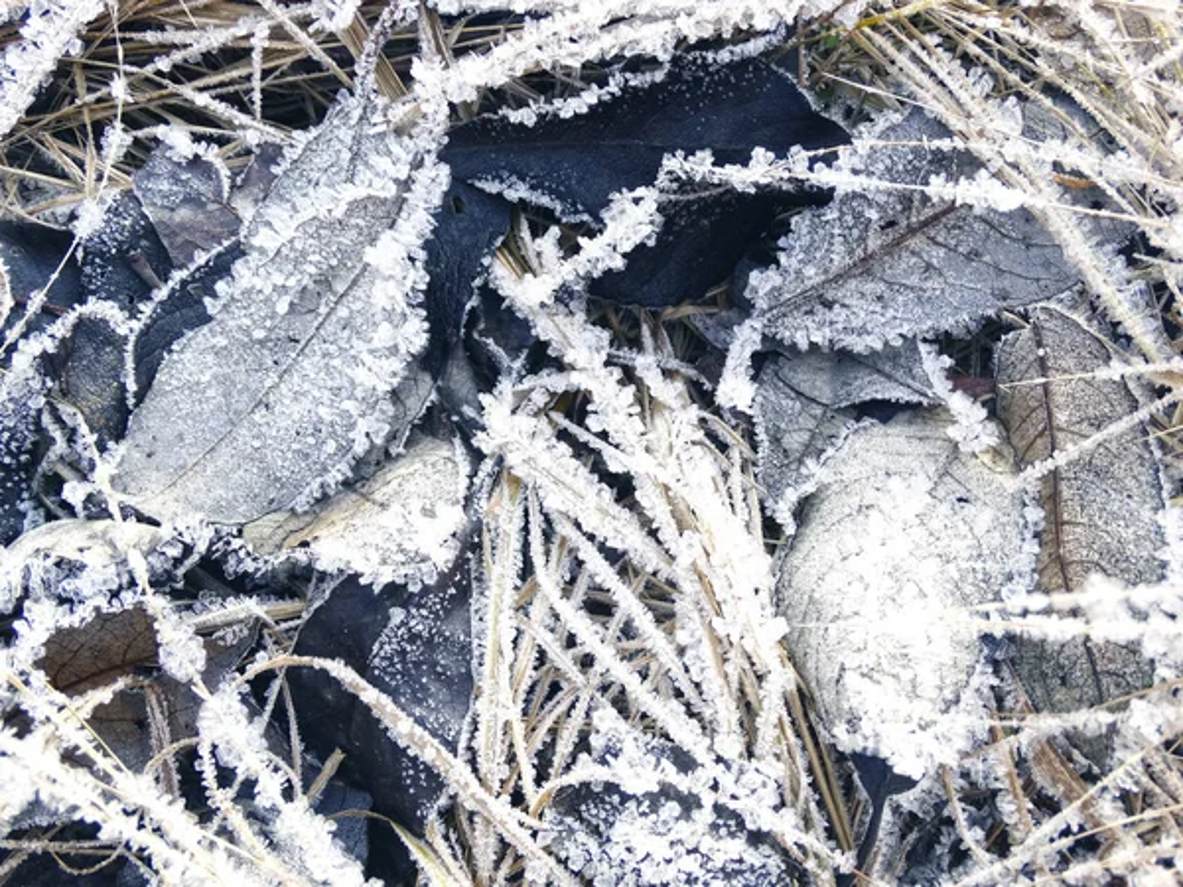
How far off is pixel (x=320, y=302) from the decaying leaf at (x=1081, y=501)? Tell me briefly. Looks like 141 mm.
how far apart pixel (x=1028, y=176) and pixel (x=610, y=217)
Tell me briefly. roughly 76 mm
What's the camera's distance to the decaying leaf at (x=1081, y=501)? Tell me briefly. Roughly 269 mm from the viewpoint.
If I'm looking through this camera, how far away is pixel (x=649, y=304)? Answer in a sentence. The camera is 286 mm from pixel (x=649, y=304).
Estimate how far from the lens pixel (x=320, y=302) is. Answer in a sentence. That's 274 mm.
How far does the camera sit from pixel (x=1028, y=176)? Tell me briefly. 274 mm or so.
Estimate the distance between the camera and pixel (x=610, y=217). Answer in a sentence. That's 277 mm.
